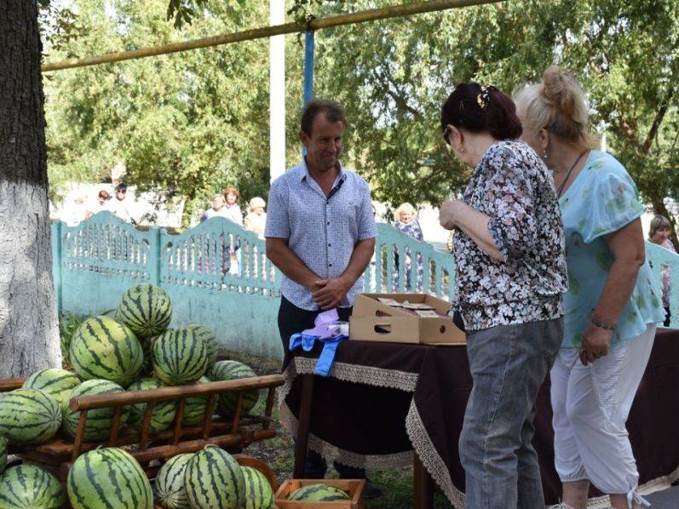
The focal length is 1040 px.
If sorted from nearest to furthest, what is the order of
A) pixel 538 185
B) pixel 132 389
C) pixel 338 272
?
1. pixel 538 185
2. pixel 132 389
3. pixel 338 272

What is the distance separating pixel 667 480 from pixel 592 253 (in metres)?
1.79

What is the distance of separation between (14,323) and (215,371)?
1.42 metres

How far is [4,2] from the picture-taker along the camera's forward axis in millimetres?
5614

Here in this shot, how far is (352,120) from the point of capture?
68.2 ft

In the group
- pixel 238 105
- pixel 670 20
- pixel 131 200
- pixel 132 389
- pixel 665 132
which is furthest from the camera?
pixel 131 200

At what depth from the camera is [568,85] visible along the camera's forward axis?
4197mm

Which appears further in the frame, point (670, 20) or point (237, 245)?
point (670, 20)

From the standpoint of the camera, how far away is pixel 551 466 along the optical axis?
4.89 metres

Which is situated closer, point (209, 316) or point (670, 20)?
point (209, 316)

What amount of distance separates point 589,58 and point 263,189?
12311mm

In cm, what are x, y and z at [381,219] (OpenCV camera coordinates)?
(87, -74, 2168)

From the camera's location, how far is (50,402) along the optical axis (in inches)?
168

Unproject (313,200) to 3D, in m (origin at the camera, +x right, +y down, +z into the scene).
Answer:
(-0.14, -0.29, 5.53)

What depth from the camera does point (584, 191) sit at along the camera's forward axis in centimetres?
421

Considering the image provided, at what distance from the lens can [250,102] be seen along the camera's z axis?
2706 cm

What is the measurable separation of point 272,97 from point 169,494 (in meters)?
11.2

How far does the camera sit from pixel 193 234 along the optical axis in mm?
12323

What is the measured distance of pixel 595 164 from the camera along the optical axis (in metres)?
4.24

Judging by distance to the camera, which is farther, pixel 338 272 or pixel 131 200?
pixel 131 200

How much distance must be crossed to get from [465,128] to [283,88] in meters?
11.1

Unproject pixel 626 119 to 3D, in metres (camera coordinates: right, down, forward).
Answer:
(4.89, -2.30, 17.64)

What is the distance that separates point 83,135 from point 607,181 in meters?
24.3
